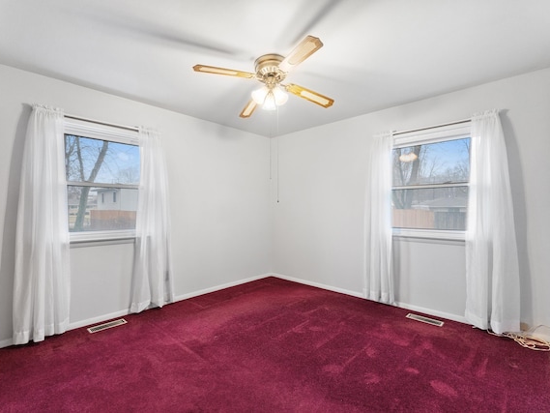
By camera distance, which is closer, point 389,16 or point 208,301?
point 389,16

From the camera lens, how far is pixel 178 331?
2.86m

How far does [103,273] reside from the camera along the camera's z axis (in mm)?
3122

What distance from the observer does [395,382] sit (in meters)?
2.08

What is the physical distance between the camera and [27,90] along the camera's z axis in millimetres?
2617

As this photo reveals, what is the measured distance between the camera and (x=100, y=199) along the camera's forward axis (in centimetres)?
317

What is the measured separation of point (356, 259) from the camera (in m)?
4.05

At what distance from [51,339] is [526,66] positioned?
16.3 ft

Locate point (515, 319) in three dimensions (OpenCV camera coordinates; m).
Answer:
(2.21, 1.04, 2.78)

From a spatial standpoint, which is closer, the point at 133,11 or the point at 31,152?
the point at 133,11

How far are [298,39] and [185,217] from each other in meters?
2.59

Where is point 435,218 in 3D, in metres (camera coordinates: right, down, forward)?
(1.84, 0.13, 3.44)

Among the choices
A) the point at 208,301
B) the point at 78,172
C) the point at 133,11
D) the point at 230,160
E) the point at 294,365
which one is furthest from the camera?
the point at 230,160

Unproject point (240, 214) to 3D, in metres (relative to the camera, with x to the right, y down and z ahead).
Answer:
(-0.56, 0.12, 4.62)

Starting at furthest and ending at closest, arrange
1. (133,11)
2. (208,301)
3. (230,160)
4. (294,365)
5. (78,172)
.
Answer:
(230,160) > (208,301) > (78,172) > (294,365) > (133,11)

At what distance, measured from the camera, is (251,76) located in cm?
237

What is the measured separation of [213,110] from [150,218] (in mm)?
1555

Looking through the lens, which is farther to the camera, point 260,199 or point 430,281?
point 260,199

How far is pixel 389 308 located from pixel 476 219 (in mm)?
1389

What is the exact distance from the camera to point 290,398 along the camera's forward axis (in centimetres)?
189

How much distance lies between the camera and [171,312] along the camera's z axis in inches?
131

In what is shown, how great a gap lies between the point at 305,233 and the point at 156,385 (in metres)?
3.08

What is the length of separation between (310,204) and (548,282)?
9.06ft
